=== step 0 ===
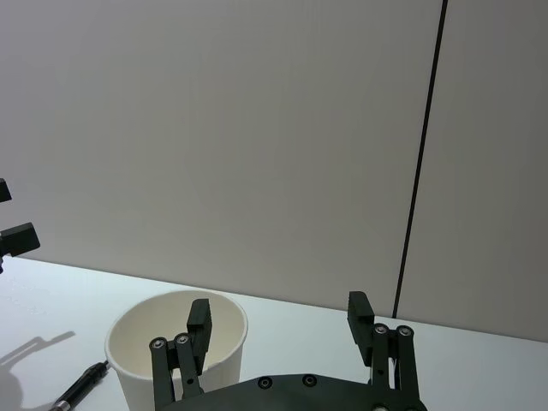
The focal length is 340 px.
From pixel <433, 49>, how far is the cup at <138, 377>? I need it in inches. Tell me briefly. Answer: 13.2 inches
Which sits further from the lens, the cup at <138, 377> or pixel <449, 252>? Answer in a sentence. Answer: Pixel <449, 252> sits farther back.
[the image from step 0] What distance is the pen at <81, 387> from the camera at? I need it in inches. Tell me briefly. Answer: Approximately 11.7 inches.
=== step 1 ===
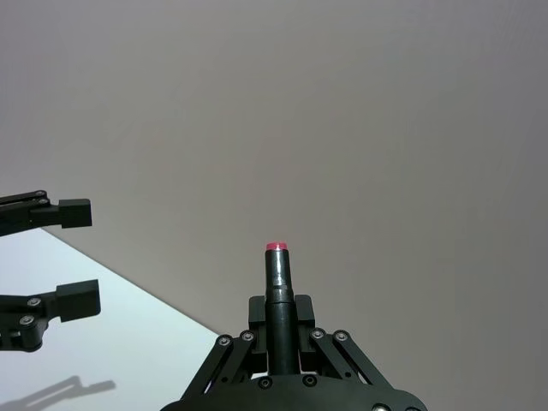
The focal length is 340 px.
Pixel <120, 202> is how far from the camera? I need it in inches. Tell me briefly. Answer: 17.7 inches or so.
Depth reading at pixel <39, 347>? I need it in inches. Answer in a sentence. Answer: The depth is 5.9 inches.
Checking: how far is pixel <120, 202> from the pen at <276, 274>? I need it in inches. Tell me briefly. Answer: Roughly 14.2 inches in a straight line.
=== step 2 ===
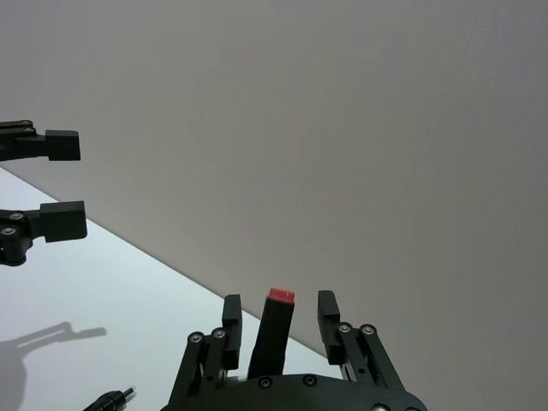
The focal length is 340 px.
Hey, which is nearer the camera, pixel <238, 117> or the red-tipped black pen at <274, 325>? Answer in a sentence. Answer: The red-tipped black pen at <274, 325> is closer.
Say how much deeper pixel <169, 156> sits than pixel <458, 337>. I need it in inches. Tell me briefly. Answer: 4.6 inches more distance.
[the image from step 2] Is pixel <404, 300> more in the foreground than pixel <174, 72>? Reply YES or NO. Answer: YES
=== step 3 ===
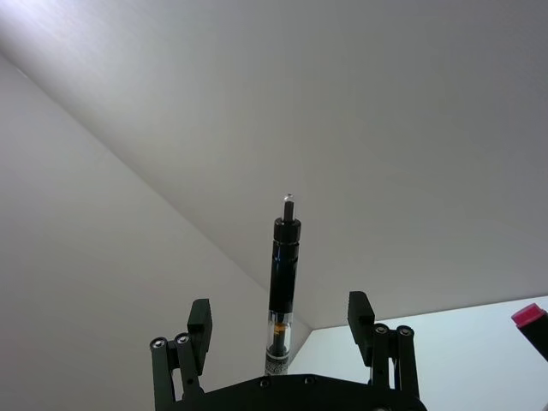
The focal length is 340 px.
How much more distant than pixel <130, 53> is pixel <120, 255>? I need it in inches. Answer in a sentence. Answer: My estimate is 12.5 inches.
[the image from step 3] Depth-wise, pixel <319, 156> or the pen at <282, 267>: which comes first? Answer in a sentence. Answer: The pen at <282, 267> is nearer the lens.
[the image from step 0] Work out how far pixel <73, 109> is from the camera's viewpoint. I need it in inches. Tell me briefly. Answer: 16.5 inches from the camera.
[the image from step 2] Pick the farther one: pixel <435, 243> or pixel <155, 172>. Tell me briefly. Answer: Pixel <155, 172>, I'd say.
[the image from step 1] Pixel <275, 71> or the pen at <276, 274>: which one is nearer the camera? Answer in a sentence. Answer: The pen at <276, 274> is the nearer one.
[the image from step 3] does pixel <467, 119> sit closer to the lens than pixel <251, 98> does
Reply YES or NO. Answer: YES
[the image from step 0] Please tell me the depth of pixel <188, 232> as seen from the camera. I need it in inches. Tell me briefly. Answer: 17.4 inches from the camera.
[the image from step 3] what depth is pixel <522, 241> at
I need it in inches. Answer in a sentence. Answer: It's roughly 12.8 inches from the lens.
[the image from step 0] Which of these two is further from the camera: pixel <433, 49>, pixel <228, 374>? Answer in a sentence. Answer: Pixel <433, 49> is deeper.
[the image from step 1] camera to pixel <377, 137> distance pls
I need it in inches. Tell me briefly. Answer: Approximately 10.7 inches.
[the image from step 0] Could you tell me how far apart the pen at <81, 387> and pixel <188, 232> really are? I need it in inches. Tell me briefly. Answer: Looks like 7.9 inches.
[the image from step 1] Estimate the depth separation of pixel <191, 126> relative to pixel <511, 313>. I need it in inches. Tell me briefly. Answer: 4.7 inches behind.
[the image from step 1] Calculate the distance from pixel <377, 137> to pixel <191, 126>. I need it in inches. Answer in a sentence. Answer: I'd say 7.9 inches.
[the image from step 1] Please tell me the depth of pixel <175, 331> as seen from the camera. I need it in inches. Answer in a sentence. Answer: It's about 15.1 inches away.
